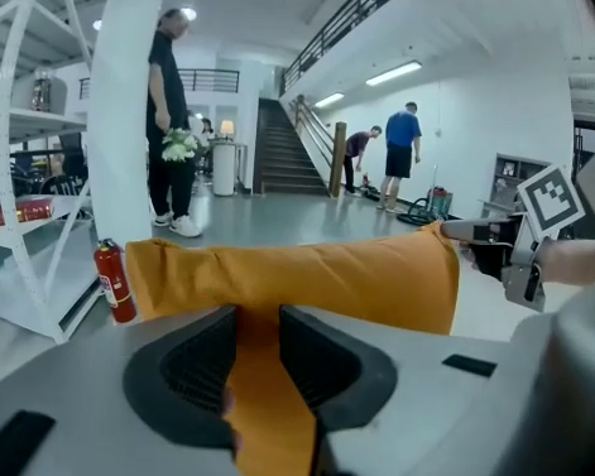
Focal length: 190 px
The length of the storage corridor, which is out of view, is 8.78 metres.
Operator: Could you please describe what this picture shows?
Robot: A gripper's dark jaws are close to an orange cloth in a large indoor space, with several people, a staircase and white shelving in the background.
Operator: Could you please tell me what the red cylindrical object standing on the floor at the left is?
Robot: It is a fire extinguisher.
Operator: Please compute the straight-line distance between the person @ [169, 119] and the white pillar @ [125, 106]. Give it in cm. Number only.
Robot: 26
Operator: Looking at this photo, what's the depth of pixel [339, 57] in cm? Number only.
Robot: 255
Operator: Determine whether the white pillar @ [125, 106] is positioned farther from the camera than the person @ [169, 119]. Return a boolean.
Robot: false
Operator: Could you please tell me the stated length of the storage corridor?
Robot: The storage corridor is stated to be 8.78 metres long.
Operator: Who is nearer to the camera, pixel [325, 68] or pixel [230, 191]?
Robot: pixel [230, 191]
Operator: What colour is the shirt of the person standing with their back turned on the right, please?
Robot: The shirt is blue.
